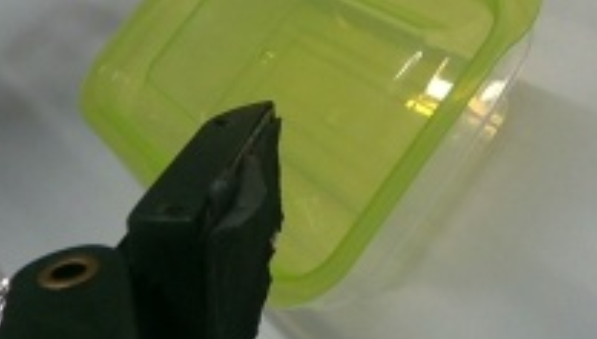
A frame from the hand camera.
**Question:** I'd like the distance from the camera to the container at pixel (314, 76). No need to be exact.
**Answer:** It's 25 cm away.

**Question:** Give me the depth of the point at (457, 139). No need to be exact.
**Answer:** Estimated at 21 cm.

**Question:** Let me check the distance from the container at pixel (314, 76) to the point at (575, 30). No need to be exact.
**Answer:** I'd say 10 cm.

**Question:** How far into the scene is the point at (345, 211), counting from the camera? No need to be exact.
**Answer:** Maybe 22 cm.

